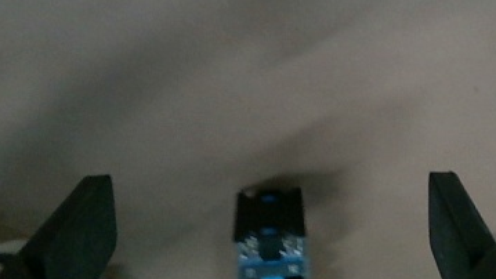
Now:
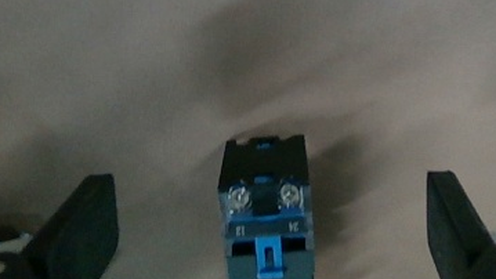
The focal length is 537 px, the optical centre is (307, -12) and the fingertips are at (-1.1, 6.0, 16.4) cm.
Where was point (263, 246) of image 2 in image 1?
out of view
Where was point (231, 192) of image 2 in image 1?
[242, 241]
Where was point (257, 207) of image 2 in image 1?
[263, 254]
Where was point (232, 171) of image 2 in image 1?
[243, 223]
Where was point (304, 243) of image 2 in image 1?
out of view
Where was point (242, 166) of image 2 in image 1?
[251, 217]
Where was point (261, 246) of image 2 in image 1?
out of view
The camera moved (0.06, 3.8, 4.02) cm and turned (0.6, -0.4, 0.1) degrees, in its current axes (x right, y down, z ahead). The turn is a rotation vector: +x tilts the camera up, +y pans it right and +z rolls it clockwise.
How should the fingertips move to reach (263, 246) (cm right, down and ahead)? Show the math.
In image 1: out of view, so can't triangulate
Depth by eye ≈ 17.1 cm
Right of the camera = (x - centre x) · depth / focal length = (263 - 307) · 17.1 / 537 = -1.4 cm
Down from the camera = (y - centre y) · depth / focal length = (246 - (-12)) · 17.1 / 537 = 8.2 cm
From the fingertips = (right, down, depth) - fingertips = (-1.4, 8.2, 17.1) - (-1.1, 6.0, 16.4) = (-0.3, 2.2, 0.7) cm
Would the fingertips close on that exact spot? no
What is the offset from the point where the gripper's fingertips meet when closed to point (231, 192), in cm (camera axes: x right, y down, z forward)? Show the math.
In image 1: (242, 241)
Lens distortion: small
Without the rotation = (242, 241) rotated by (-0.6, 0.4, -0.1) degrees = (246, 248)
Shift in y = 248 - 192 = 56 px
Pixels from centre = 248 - (-12) = 260 px
Depth = (focal length · move down - pixels from centre · move ahead) / shift = (537 · 3.8 - 260 · 4.02) / 56 = (2040.6 - 1045.2) / 56 = 995.4 / 56 = 17.8 cm
Right of the camera = (x - centre x) · depth / focal length = (231 - 307) · 17.8 / 537 = -2.5 cm
Down from the camera = (y - centre y) · depth / focal length = (192 - (-12)) · 17.8 / 537 = 6.8 cm
From the fingertips = (right, down, depth) - fingertips = (-2.5, 6.8, 17.8) - (-1.1, 6.0, 16.4) = (-1.4, 0.8, 1.4) cm
Would the fingertips close on that exact spot? maybe
